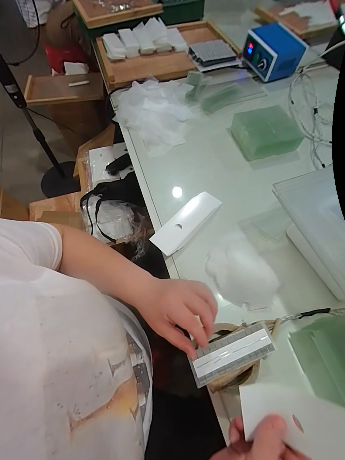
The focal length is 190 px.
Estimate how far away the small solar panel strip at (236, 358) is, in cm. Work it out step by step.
Edge pixels: (192, 372), (270, 334)
Real size ≈ 13.5 cm
Size in pixels = sqrt((270 - 192)^2 + (372 - 334)^2) = 87 px
Depth = focal length * real size / size in pixels = 190 * 13.5 / 87 = 29.5 cm
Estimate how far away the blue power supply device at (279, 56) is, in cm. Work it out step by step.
Edge pixels: (247, 34), (295, 71)
Real size ≈ 20.7 cm
Size in pixels = sqrt((295 - 247)^2 + (71 - 34)^2) = 61 px
Depth = focal length * real size / size in pixels = 190 * 20.7 / 61 = 64.5 cm
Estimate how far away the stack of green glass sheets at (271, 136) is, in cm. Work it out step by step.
Edge pixels: (234, 140), (299, 126)
Real size ≈ 18.2 cm
Size in pixels = sqrt((299 - 234)^2 + (140 - 126)^2) = 66 px
Depth = focal length * real size / size in pixels = 190 * 18.2 / 66 = 52.4 cm
